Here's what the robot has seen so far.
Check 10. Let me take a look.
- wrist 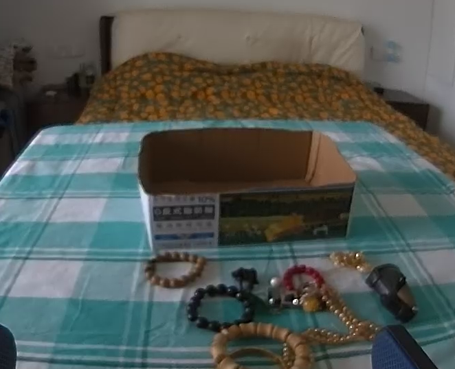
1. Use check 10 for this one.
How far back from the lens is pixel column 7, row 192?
662 mm
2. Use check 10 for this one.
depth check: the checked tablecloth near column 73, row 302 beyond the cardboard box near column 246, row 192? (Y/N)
N
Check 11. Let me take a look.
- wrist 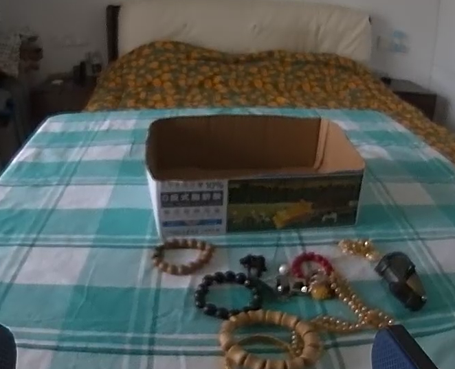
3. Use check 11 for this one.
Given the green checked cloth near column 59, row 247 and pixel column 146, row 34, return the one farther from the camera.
pixel column 146, row 34
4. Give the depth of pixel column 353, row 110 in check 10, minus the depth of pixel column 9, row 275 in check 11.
1846 mm
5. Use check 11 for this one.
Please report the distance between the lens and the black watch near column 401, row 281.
423 mm
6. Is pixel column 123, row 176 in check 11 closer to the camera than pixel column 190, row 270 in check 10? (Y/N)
N
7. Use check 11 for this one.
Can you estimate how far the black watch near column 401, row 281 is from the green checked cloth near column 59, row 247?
406 mm
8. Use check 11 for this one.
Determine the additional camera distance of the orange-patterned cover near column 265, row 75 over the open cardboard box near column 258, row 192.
1861 mm
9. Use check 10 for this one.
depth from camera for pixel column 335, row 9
2698 mm
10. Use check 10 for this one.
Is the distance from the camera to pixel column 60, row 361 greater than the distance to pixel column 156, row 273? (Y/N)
N
